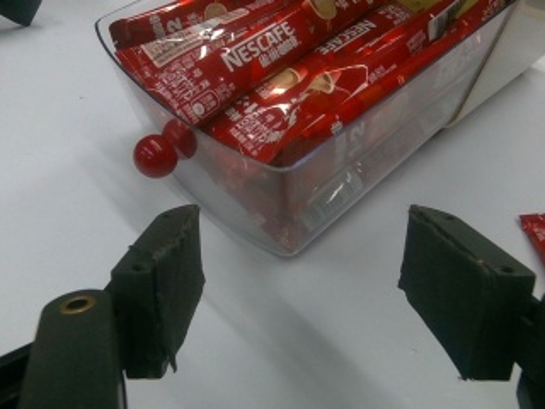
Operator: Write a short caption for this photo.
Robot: Gripper facing a bin of coffee sachets
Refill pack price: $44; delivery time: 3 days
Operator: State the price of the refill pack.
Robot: $44
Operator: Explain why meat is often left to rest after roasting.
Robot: Resting helps the meat hold on to its juices when it is sliced.
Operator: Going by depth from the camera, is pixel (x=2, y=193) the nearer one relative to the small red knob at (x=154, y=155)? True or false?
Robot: False.
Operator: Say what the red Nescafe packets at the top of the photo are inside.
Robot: A clear plastic container
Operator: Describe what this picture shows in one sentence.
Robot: Two dark gripper fingers are open over a white surface in front of a clear container with a red knob, filled with red Nescafe packets.
